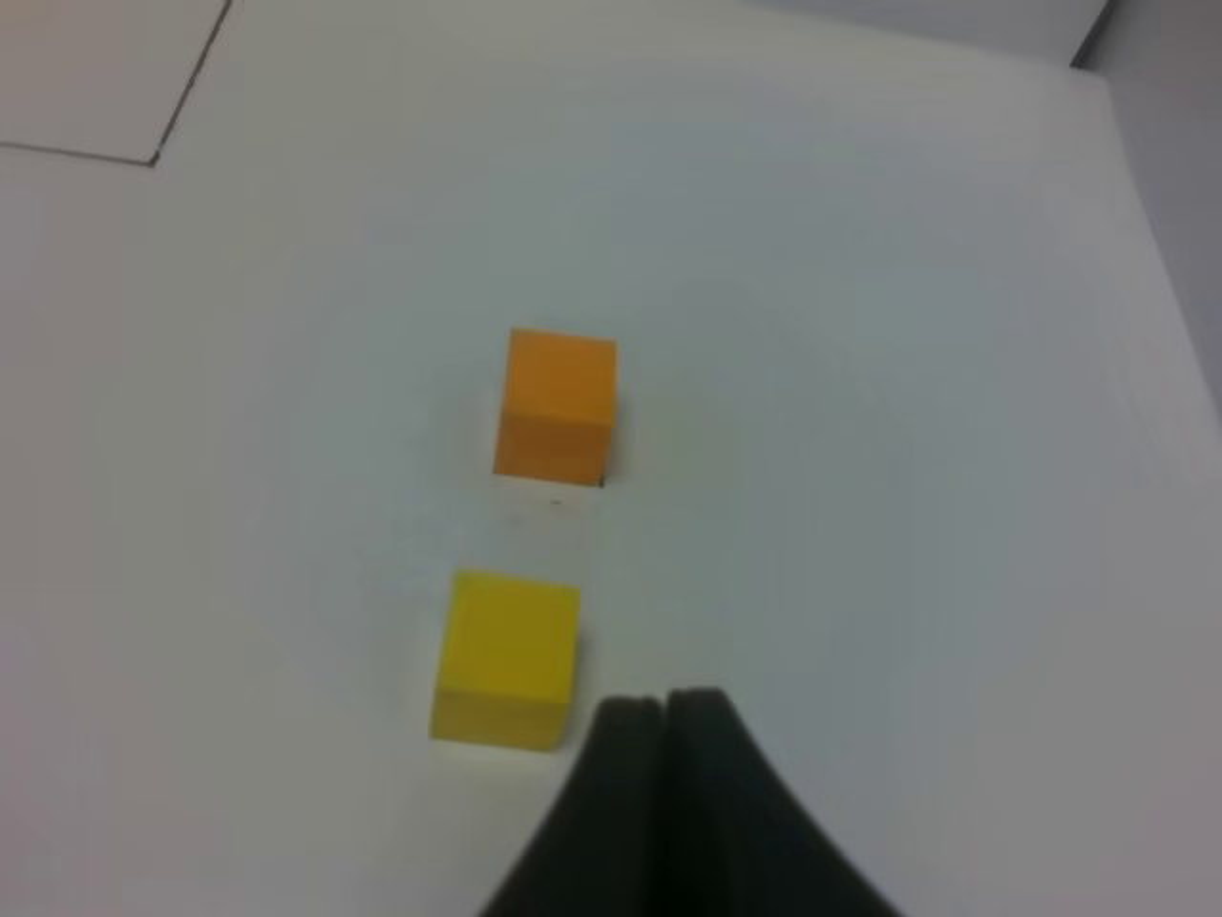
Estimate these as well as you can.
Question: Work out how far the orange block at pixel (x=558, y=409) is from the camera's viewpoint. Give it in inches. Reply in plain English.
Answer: In camera coordinates, the orange block at pixel (x=558, y=409) has a depth of 16.4 inches.

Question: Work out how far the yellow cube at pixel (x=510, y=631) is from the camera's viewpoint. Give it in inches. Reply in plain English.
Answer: In camera coordinates, the yellow cube at pixel (x=510, y=631) has a depth of 14.3 inches.

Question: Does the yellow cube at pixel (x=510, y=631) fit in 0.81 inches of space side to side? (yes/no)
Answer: no

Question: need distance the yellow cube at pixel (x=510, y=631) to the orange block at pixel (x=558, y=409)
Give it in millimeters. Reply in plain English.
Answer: Between the yellow cube at pixel (x=510, y=631) and the orange block at pixel (x=558, y=409), the distance is 90 millimeters.

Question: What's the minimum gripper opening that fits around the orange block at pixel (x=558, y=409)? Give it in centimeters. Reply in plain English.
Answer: Edge to edge, the orange block at pixel (x=558, y=409) spans 4.1 centimeters.

